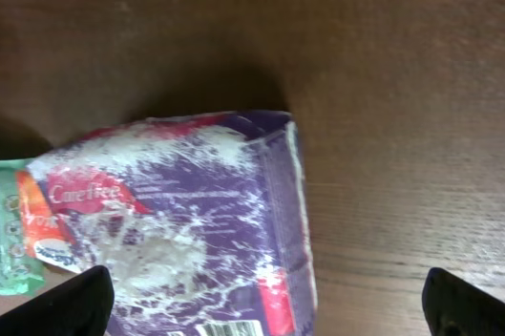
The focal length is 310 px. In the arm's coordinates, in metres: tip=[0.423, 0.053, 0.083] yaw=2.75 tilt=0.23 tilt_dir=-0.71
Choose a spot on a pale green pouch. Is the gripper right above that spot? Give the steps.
Pale green pouch: at (1, 271)
Where the gripper would land: (285, 221)
Error right in the picture ≈ -0.209 m
Error up in the picture ≈ -0.082 m
Picture right, in the arm's axes = (cos(yaw), sin(yaw)) = (cos(2.75), sin(2.75)) = (-0.924, 0.382)
Picture up, in the arm's axes = (-sin(yaw), cos(yaw)) = (-0.382, -0.924)
Move = error right × picture right + error up × picture up = -0.209 × (-0.924, 0.382) + (-0.082) × (-0.382, -0.924) = (0.224, -0.004) m
Goal = tip + move = (0.423, 0.053) + (0.224, -0.004) = (0.647, 0.049) m
Length of the move = √(0.224² + (-0.004)²) = 0.224 m
Lined up (within 0.02 m)? 0.224 ≥ 0.02, so no
